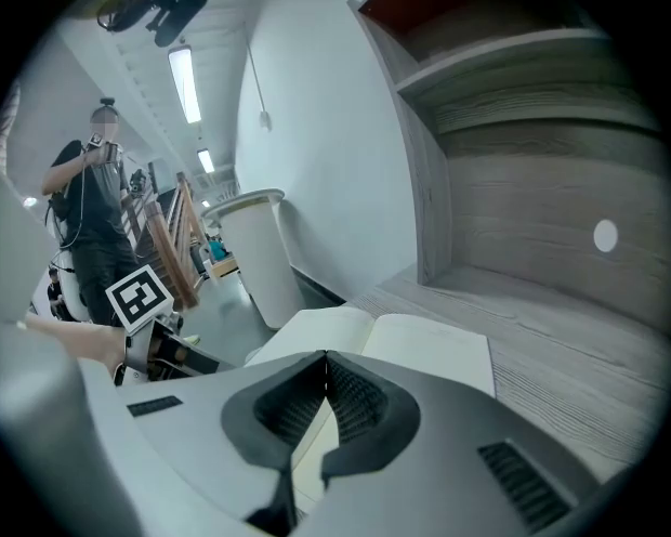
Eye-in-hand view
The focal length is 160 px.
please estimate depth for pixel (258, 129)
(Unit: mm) 1007 mm
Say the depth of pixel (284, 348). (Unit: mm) 213 mm
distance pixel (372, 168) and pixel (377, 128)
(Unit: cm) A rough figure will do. 11 cm
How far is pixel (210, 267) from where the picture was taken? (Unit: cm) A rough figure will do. 116 cm
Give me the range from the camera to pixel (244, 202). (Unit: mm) 632 mm
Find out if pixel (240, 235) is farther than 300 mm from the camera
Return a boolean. true
